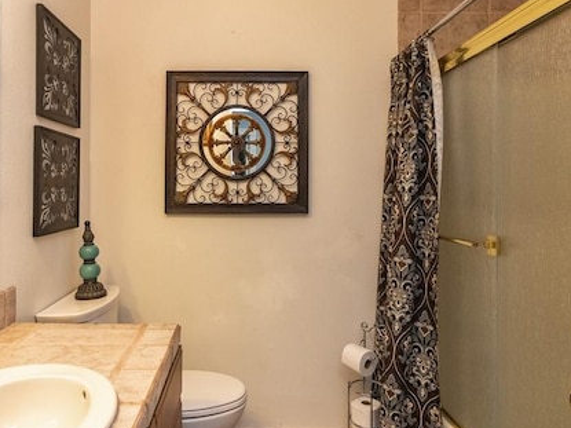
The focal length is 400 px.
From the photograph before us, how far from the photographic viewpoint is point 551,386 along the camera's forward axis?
122 cm

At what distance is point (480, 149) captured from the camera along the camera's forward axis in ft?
4.99

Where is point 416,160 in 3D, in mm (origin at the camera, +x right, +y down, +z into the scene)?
(530, -218, 1603)

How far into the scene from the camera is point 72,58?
1.73m

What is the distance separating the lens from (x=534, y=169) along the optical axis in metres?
1.26

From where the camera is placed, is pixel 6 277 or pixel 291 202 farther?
pixel 291 202

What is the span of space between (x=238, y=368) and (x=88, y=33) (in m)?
1.82

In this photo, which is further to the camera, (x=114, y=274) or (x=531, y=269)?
(x=114, y=274)

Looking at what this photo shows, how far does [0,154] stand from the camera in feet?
4.12

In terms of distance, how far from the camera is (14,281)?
133 cm

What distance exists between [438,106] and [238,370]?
1.55 m

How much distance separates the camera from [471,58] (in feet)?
5.07

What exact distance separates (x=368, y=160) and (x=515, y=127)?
764 mm

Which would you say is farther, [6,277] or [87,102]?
[87,102]

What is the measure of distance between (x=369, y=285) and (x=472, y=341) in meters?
0.56

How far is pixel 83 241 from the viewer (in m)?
1.82

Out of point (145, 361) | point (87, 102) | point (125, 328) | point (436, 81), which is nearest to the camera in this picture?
point (145, 361)

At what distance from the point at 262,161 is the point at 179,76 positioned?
583mm

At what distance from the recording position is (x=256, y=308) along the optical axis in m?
2.01

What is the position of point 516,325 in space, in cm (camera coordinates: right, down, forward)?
(79, 38, 135)

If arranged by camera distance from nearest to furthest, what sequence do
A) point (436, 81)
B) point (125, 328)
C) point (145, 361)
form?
1. point (145, 361)
2. point (125, 328)
3. point (436, 81)

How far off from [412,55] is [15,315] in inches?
70.5

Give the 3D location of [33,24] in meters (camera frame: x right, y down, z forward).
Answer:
(-0.93, -0.70, 1.45)
